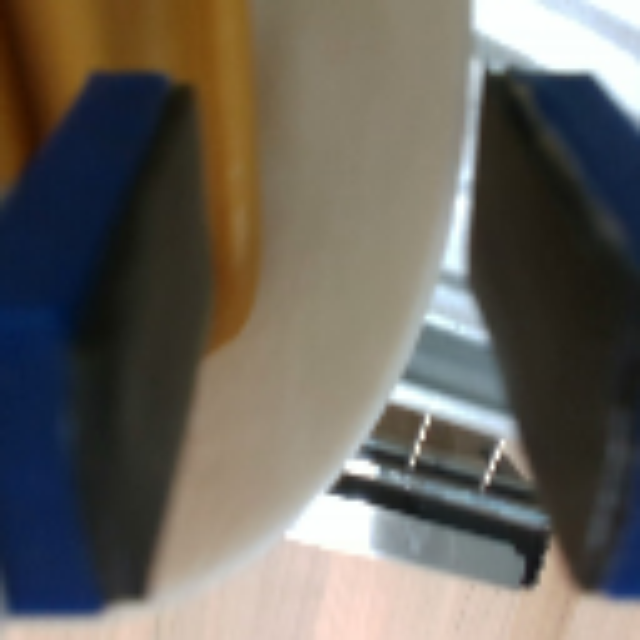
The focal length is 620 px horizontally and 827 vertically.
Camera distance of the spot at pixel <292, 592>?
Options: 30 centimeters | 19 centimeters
30 centimeters
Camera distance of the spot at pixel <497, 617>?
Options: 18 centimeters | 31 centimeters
31 centimeters
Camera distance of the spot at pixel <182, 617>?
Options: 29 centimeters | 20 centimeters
29 centimeters
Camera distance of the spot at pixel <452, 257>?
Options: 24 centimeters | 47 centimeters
24 centimeters
